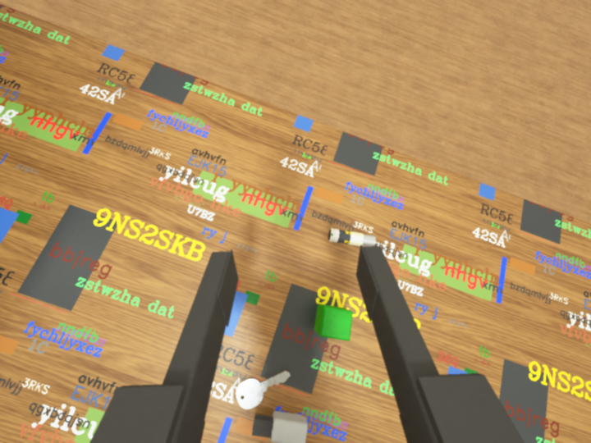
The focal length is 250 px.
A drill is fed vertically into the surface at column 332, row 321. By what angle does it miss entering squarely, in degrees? 0
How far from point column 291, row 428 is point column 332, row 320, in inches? 4
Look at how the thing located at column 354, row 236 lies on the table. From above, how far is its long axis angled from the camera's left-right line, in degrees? 8
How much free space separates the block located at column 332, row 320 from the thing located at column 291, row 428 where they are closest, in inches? 3
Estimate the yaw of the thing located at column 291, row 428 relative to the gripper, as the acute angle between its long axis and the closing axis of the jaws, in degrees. 12
